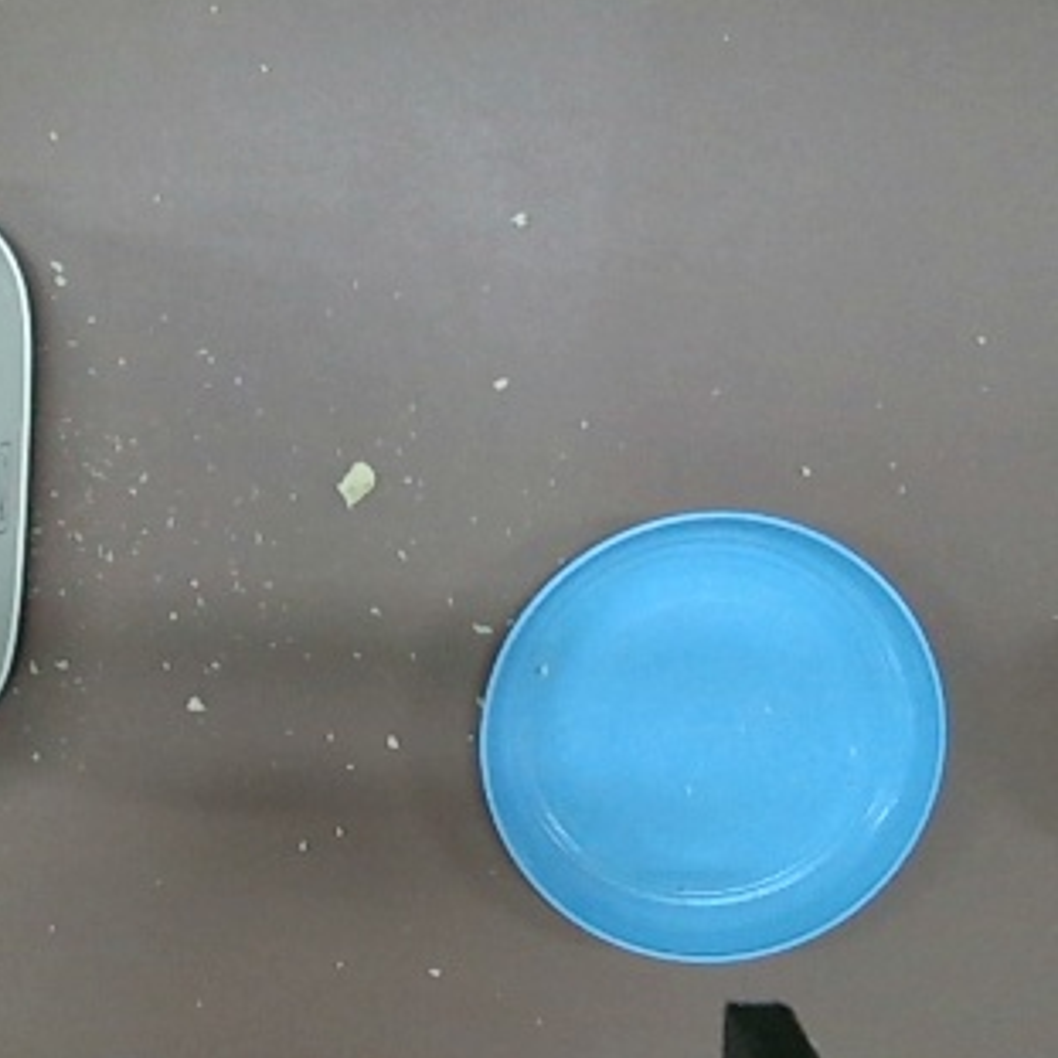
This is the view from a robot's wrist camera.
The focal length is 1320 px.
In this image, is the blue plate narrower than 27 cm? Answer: Yes.
